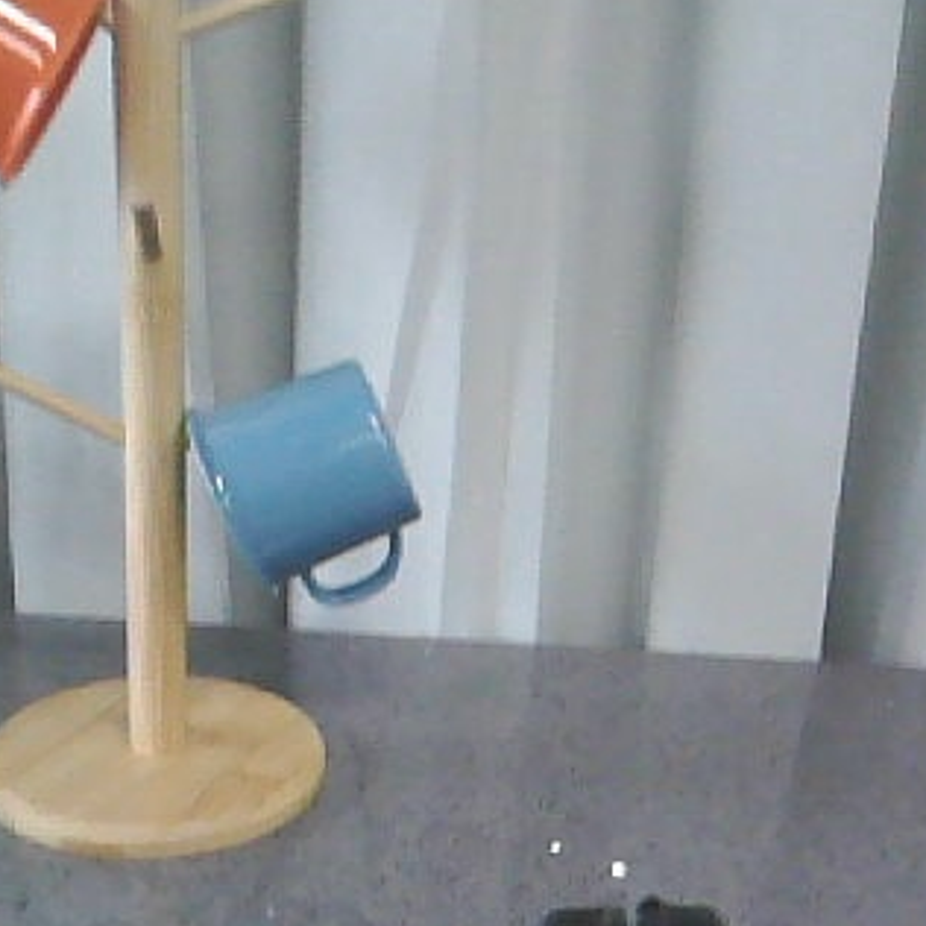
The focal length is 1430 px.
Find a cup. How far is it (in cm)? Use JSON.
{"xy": [300, 461], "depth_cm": 52.3}
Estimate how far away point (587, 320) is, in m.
0.698
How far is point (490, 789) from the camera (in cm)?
61.2
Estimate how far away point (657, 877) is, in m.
0.565
